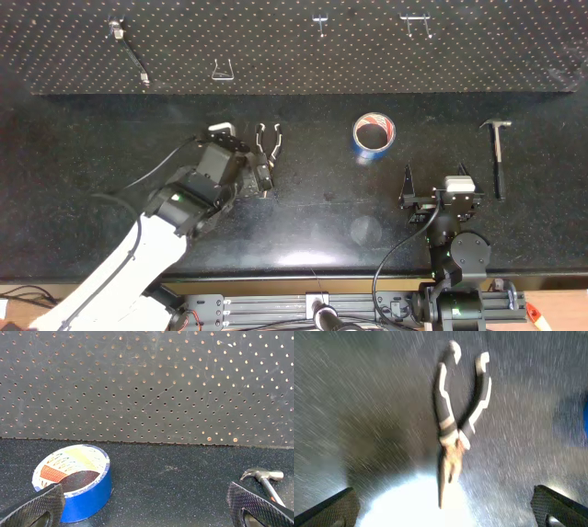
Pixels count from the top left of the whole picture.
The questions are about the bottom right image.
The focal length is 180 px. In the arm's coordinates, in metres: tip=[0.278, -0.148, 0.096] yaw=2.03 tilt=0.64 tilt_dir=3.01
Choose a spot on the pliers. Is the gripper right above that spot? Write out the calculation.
Pliers: pixel (453, 437)
Where the gripper would land: (413, 472)
Error right in the image ≈ 0.035 m
Error up in the image ≈ 0.035 m
Image right, in the arm's axes = (cos(yaw), sin(yaw)) = (cos(2.03), sin(2.03)) = (-0.443, 0.896)
Image up, in the arm's axes = (-sin(yaw), cos(yaw)) = (-0.896, -0.443)
Move = error right × image right + error up × image up = 0.035 × (-0.443, 0.896) + 0.035 × (-0.896, -0.443) = (-0.047, 0.016) m
Goal = tip + move = (0.278, -0.148) + (-0.047, 0.016) = (0.231, -0.132) m
Distance to move = √((-0.047)² + 0.016²) = 0.050 m
Lined up (within 0.02 m)? 0.050 ≥ 0.02, so no
